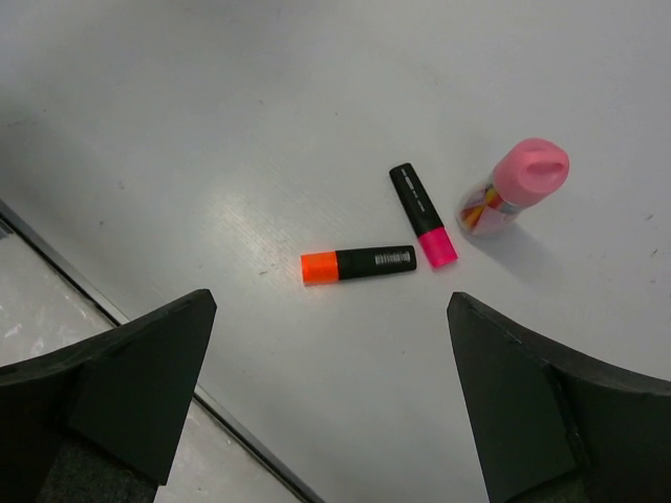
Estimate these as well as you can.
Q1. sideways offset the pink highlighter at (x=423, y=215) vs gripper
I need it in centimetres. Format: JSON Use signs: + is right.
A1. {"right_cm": 7.7}

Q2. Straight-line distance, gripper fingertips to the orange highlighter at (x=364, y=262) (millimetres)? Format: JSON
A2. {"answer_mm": 223}

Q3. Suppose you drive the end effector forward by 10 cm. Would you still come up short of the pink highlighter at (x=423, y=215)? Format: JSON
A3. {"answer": true}

